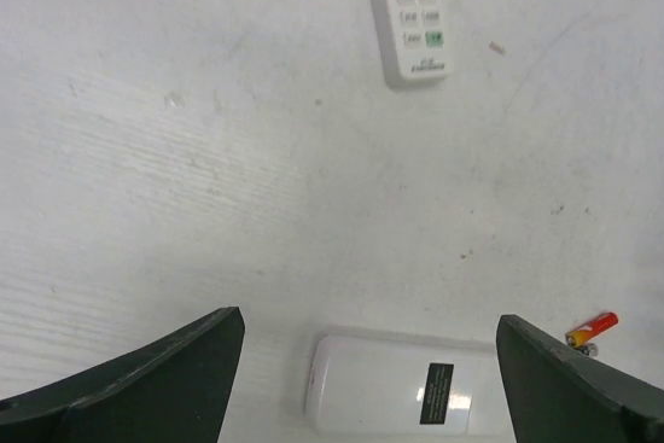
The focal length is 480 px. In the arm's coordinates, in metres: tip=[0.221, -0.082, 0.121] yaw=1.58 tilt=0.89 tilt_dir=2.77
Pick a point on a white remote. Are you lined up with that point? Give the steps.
White remote: pixel (408, 12)
Where the gripper would land if lowered straight down: (286, 284)
Offset right in the picture ≈ 0.060 m
Offset up in the picture ≈ 0.143 m
Picture right, in the arm's axes = (cos(yaw), sin(yaw)) = (cos(1.58), sin(1.58)) = (-0.009, 1.000)
Picture up, in the arm's axes = (-sin(yaw), cos(yaw)) = (-1.000, -0.009)
Move = offset right · picture right + offset up · picture up = 0.060 · (-0.009, 1.000) + 0.143 · (-1.000, -0.009) = (-0.144, 0.059) m
Goal = tip + move = (0.221, -0.082) + (-0.144, 0.059) = (0.077, -0.023) m
Length of the move = √((-0.144)² + 0.059²) = 0.156 m
Lined up (within 0.02 m)? 0.156 ≥ 0.02, so no
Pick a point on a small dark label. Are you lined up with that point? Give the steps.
Small dark label: pixel (441, 372)
Where the gripper would land if lowered straight down: (286, 284)
Offset right in the picture ≈ 0.086 m
Offset up in the picture ≈ -0.053 m
Picture right, in the arm's axes = (cos(yaw), sin(yaw)) = (cos(1.58), sin(1.58)) = (-0.009, 1.000)
Picture up, in the arm's axes = (-sin(yaw), cos(yaw)) = (-1.000, -0.009)
Move = offset right · picture right + offset up · picture up = 0.086 · (-0.009, 1.000) + (-0.053) · (-1.000, -0.009) = (0.052, 0.086) m
Goal = tip + move = (0.221, -0.082) + (0.052, 0.086) = (0.273, 0.004) m
Length of the move = √(0.052² + 0.086²) = 0.100 m
Lined up (within 0.02 m)? 0.100 ≥ 0.02, so no
